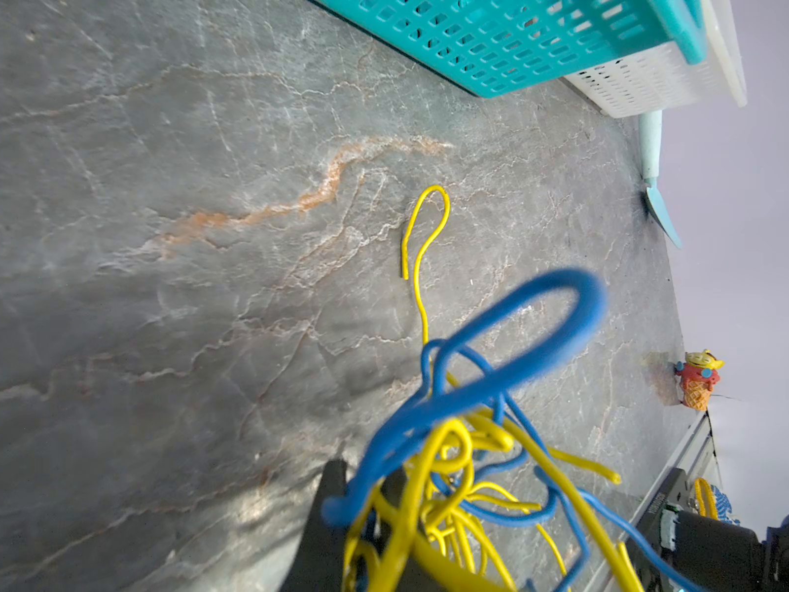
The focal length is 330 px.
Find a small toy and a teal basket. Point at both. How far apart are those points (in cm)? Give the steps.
Small toy: pixel (700, 366), depth ≈ 43.1 cm
Teal basket: pixel (499, 46), depth ≈ 17.4 cm
Difference across the image ≈ 42.7 cm
Depth difference = 43.1 − 17.4 = 25.7 cm
Total distance = √(difference across the image² + depth difference²) = √(42.7² + 25.7²) = 49.8 cm
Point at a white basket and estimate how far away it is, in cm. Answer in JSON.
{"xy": [647, 81], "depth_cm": 30.4}
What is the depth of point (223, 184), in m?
0.12
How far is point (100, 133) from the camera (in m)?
0.10
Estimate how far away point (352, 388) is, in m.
0.15
